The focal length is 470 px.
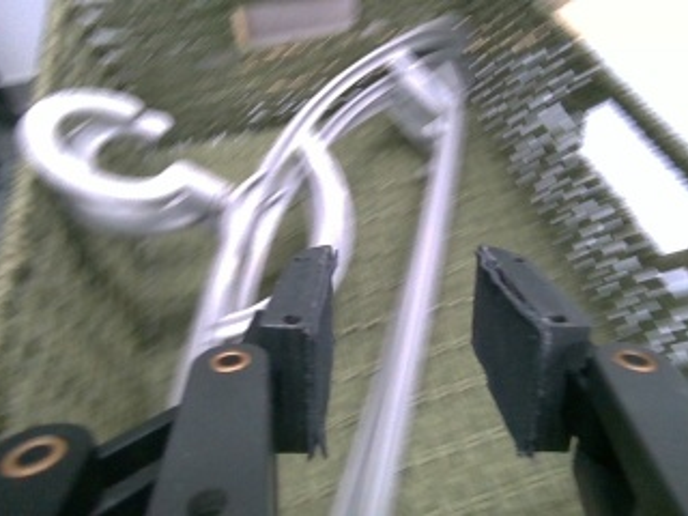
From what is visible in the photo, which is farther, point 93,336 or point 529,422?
point 93,336

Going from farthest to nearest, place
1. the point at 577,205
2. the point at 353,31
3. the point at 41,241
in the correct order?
1. the point at 353,31
2. the point at 577,205
3. the point at 41,241

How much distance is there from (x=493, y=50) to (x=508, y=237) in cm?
12.6

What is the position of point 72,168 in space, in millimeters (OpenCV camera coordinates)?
(-106, -35, 182)

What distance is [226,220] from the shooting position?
229 millimetres

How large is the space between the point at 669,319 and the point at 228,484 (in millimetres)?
224

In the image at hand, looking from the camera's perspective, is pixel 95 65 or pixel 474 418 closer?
pixel 474 418

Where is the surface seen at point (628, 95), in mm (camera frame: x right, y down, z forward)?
(126, -72, 201)

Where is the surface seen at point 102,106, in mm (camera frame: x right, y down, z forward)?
(-106, -67, 205)

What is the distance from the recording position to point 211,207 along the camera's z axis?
0.217 meters

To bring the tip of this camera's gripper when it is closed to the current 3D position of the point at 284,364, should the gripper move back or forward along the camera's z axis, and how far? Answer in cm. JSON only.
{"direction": "back", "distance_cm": 3.6}

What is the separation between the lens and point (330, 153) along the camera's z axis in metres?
0.335

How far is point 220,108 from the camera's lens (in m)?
0.329

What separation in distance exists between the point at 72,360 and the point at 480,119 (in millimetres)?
301

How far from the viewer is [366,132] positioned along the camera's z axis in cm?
34.6

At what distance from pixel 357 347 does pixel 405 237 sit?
3.12 inches

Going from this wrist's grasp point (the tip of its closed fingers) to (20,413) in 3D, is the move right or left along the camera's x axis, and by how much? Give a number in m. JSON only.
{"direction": "left", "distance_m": 0.107}

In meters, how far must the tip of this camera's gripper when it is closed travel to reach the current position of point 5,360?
0.113

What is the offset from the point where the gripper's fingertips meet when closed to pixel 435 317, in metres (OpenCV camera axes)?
(0.038, 0.027, 0.148)

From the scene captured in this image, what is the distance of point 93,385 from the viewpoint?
7.25 inches

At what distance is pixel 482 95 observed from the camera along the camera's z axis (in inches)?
13.18

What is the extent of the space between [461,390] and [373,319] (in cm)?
6.0

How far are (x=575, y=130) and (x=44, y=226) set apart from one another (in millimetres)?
249

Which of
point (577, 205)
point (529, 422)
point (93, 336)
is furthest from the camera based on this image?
point (577, 205)

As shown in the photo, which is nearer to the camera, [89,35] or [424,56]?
[89,35]

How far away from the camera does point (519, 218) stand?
299mm

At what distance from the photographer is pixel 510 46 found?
0.930 ft
